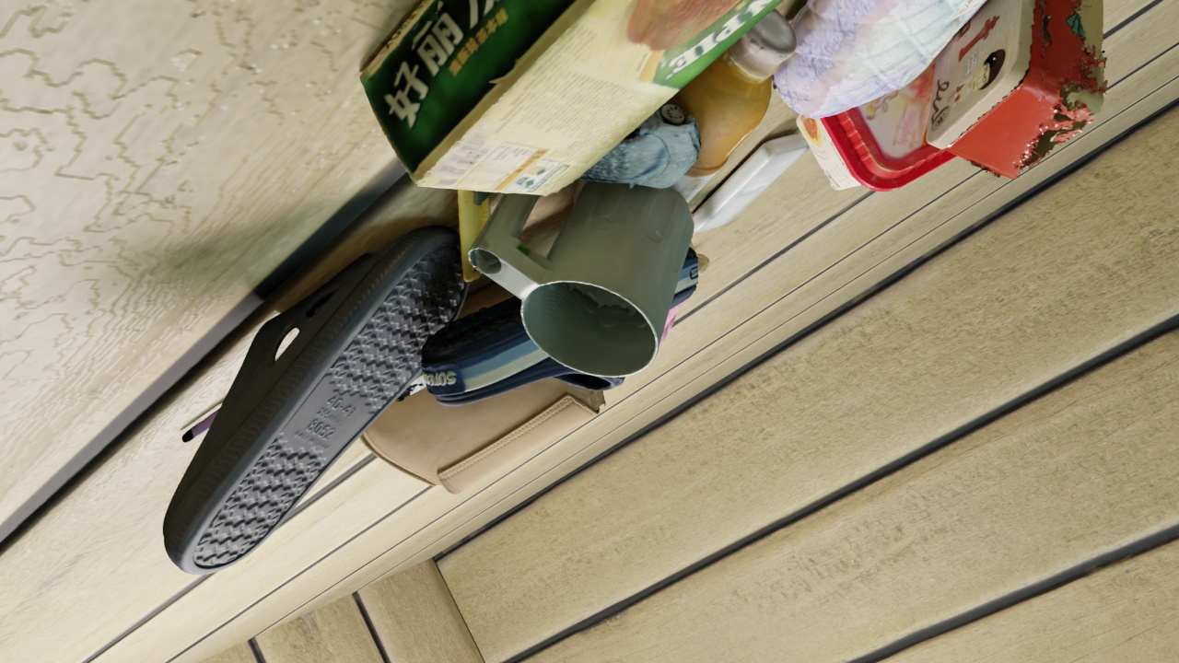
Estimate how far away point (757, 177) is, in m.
0.787
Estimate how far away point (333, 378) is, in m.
0.500
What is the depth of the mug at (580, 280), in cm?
51.0
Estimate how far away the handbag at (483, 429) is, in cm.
72.9
